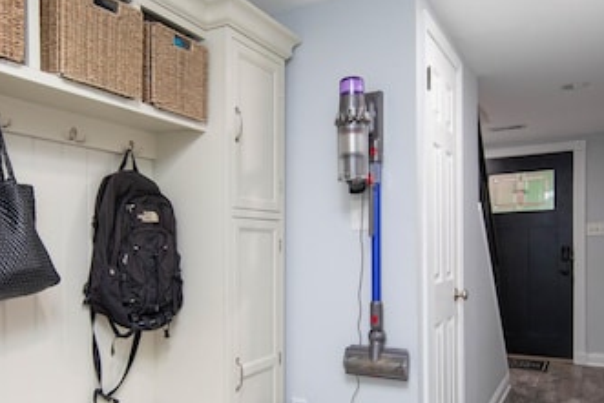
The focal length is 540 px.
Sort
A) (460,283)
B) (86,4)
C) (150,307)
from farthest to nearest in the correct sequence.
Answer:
1. (460,283)
2. (150,307)
3. (86,4)

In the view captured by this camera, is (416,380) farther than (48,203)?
Yes

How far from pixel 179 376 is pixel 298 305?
630 millimetres

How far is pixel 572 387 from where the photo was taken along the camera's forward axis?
4514mm

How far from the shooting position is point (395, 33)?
2.32 metres

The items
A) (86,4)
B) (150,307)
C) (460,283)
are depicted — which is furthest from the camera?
(460,283)

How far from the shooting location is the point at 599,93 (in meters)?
4.10

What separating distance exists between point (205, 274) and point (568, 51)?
2.45 m

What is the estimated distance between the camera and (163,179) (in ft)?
7.11

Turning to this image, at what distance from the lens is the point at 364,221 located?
230 centimetres

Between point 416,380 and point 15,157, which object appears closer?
point 15,157

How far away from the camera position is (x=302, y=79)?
2.50 metres

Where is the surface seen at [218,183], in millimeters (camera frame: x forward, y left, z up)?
(2052, 327, 62)

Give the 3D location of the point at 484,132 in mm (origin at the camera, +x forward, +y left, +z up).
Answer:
(5293, -1686, 616)

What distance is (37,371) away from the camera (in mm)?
1637

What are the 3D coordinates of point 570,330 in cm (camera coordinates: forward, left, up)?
(542, -264, -131)

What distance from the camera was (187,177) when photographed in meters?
2.12

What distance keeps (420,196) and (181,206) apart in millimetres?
976

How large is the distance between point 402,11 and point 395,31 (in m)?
0.08

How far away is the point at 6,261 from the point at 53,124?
21.8 inches

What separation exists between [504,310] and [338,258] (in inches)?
157

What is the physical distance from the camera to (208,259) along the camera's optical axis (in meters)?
2.04

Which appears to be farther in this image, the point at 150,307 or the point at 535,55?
the point at 535,55
